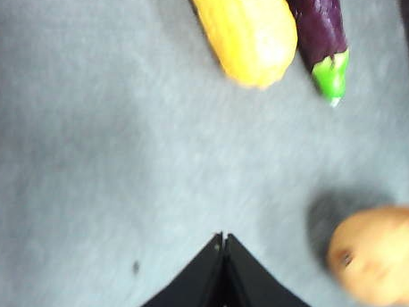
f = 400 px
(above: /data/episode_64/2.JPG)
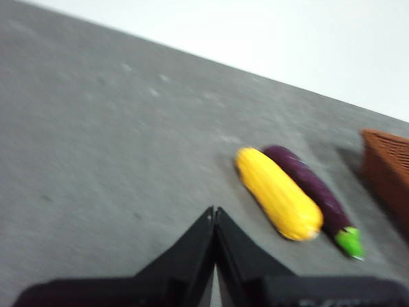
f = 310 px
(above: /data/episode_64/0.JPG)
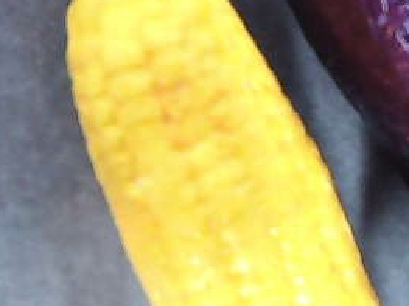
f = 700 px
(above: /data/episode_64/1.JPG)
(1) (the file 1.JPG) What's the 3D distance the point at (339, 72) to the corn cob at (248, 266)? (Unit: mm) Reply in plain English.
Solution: Best guess: 40 millimeters.
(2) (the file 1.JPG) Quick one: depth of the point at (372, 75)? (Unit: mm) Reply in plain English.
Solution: The point at (372, 75) sits about 122 millimeters away.
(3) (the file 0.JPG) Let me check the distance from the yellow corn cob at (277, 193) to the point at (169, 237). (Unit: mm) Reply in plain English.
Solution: Roughly 124 millimeters.
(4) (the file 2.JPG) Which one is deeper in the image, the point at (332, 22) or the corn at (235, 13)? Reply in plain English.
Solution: The point at (332, 22) is farther.
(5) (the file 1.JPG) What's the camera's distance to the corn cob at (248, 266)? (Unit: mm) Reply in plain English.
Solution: About 110 millimeters from the camera.
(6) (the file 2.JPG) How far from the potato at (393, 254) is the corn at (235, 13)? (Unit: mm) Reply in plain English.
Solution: About 152 millimeters apart.
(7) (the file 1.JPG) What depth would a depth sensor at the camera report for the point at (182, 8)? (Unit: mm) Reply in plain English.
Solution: The depth is 112 millimeters.
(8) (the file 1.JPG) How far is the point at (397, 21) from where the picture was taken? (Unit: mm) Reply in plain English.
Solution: Around 114 millimeters.
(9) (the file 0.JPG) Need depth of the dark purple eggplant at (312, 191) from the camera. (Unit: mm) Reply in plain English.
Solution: I'd say 349 millimeters.
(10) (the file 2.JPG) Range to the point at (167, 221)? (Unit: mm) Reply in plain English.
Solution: It's 206 millimeters away.
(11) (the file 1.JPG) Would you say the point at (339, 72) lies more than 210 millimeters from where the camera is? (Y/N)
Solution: N
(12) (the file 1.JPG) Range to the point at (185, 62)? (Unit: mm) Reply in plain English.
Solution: The camera is 111 millimeters from the point at (185, 62).
